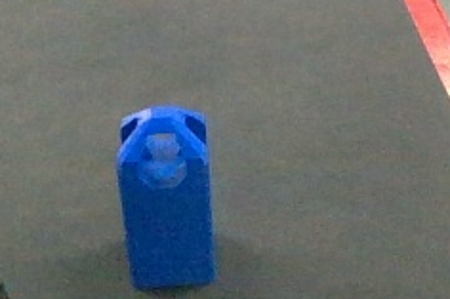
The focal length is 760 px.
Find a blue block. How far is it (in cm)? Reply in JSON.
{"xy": [166, 200], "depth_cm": 38.5}
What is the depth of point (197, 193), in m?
0.386
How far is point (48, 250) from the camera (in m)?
0.447
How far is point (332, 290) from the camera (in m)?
0.415
